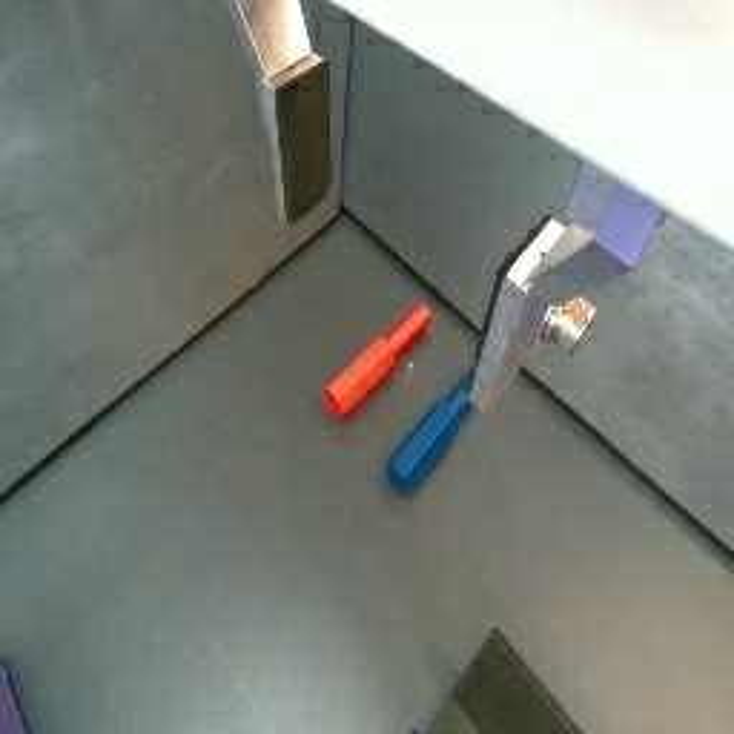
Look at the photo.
The camera is separated from the spot at <371, 291> by 15.6 inches.
The straight-line distance between the spot at <483, 549> and the spot at <225, 225> is 10.8 inches.
From the viewpoint of this photo, the spot at <397, 701> is 10.0 inches away.
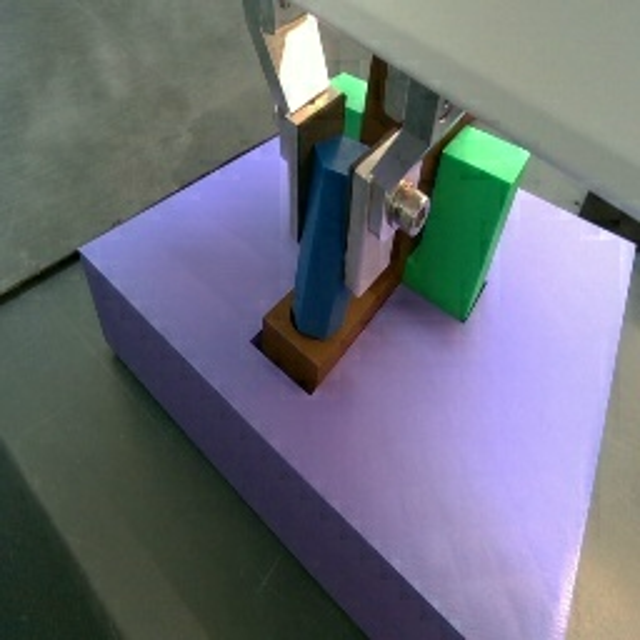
The camera is separated from the spot at <411, 268> by 7.6 inches.
The straight-line distance between the spot at <376, 333> and the spot at <423, 613> is 3.4 inches.
From the viewpoint of this photo, the spot at <478, 171> is 6.1 inches away.
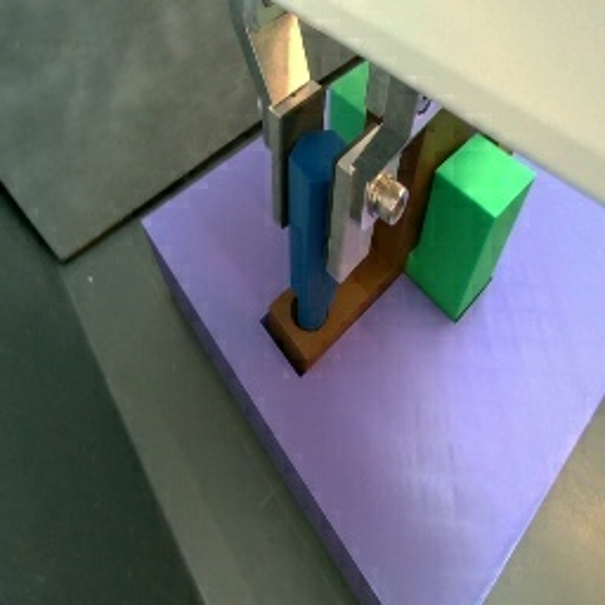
The camera is separated from the spot at <301, 228> by 5.6 inches.
The straight-line distance between the spot at <535, 570> and the spot at <405, 194> is 6.6 inches.
From the viewpoint of this photo, the spot at <466, 225> is 6.2 inches away.
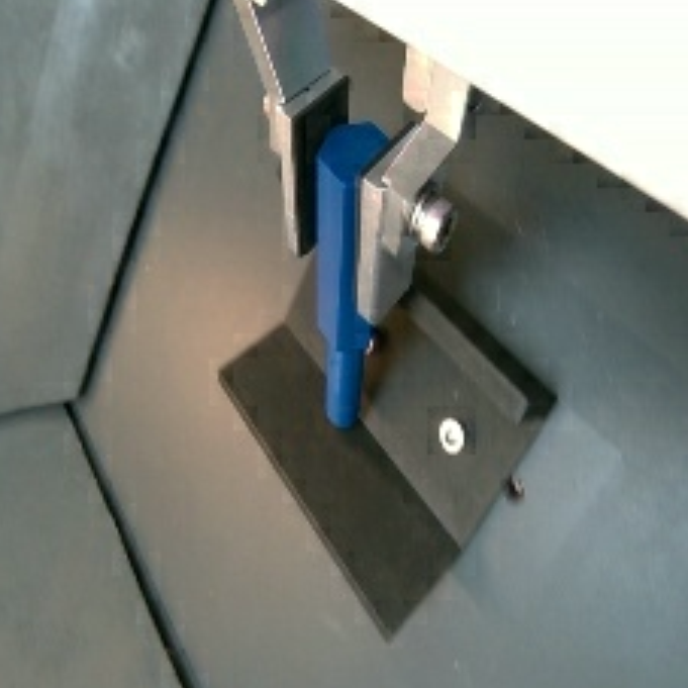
The camera is separated from the spot at <40, 274> by 13.1 inches.
The straight-line distance between the spot at <40, 274> and the spot at <59, 283> is 0.5 inches.
From the viewpoint of this photo, the spot at <59, 283> is 13.2 inches away.
